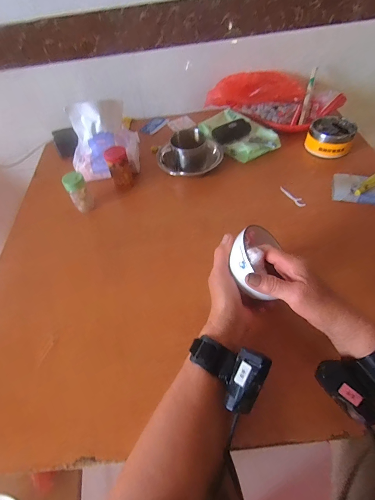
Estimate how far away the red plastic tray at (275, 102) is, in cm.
74.4
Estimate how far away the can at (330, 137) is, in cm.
67.8
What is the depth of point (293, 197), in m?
0.60
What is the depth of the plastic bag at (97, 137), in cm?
65.8
